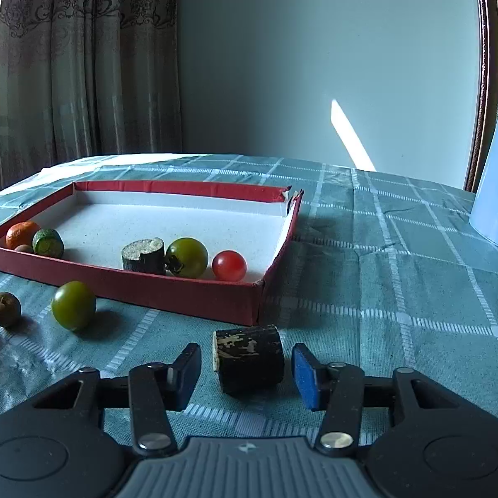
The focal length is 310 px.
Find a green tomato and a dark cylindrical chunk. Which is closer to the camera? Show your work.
Green tomato: at (189, 256), depth ~ 22.9 cm
Dark cylindrical chunk: at (249, 358), depth ~ 14.7 cm
Comparison: 14.7 < 22.9
Answer: dark cylindrical chunk
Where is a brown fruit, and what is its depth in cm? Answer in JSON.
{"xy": [5, 309], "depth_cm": 18.3}
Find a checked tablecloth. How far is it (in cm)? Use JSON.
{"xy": [414, 290], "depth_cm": 23.7}
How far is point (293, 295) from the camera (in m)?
0.23
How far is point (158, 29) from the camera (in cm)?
100.5
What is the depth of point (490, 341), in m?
0.18
